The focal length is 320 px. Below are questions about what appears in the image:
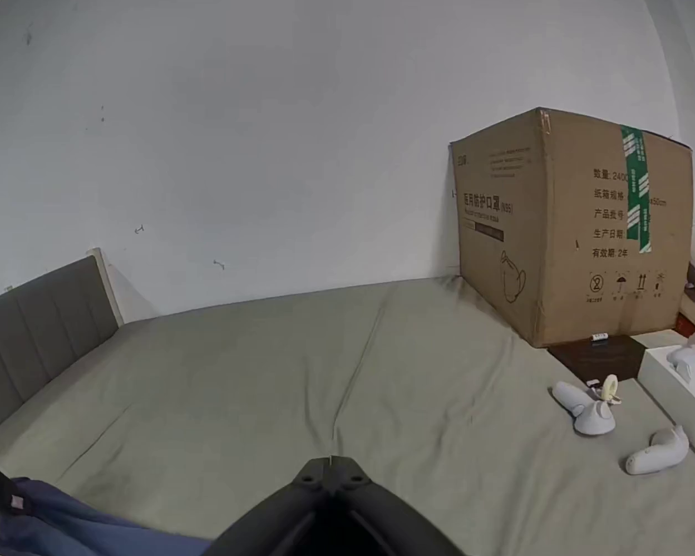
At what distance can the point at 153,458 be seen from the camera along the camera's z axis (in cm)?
40.2

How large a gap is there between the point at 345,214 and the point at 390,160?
0.852 ft

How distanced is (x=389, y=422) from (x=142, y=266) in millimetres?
1250

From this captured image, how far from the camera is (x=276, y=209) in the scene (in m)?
1.150

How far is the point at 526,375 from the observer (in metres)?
0.519

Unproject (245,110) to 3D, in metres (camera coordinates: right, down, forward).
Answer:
(-0.364, -0.637, 1.048)

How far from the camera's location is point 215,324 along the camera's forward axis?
3.293ft

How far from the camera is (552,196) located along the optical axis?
1.735 ft

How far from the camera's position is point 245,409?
20.67 inches

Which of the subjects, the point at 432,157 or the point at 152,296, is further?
the point at 152,296

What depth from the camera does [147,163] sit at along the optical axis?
1.085 meters

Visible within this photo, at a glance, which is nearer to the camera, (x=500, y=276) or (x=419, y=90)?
(x=500, y=276)

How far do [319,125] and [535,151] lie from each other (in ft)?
2.506

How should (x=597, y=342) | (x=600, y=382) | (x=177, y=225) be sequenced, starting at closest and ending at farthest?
(x=600, y=382) → (x=597, y=342) → (x=177, y=225)

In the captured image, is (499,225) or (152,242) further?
(152,242)

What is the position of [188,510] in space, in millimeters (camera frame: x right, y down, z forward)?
(-211, 302, 304)

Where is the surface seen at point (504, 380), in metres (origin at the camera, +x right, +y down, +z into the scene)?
(0.292, 0.177, 0.513)

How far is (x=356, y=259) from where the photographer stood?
1198 mm

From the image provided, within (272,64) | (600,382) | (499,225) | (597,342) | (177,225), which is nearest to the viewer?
(600,382)

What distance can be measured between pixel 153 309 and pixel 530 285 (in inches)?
55.94

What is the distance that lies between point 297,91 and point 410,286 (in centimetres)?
81.8

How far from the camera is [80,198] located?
1.104 meters

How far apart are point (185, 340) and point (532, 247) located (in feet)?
3.274
